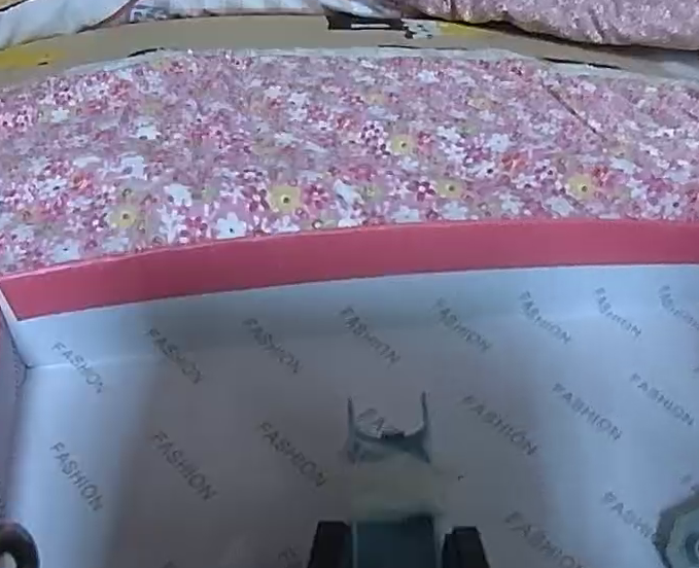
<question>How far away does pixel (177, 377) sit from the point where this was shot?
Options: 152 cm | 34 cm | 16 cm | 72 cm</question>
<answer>16 cm</answer>
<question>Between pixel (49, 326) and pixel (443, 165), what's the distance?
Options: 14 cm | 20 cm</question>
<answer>20 cm</answer>
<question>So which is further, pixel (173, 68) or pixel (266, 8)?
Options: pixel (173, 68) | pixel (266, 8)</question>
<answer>pixel (266, 8)</answer>
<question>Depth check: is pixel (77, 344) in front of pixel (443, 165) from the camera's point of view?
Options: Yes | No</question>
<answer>Yes</answer>
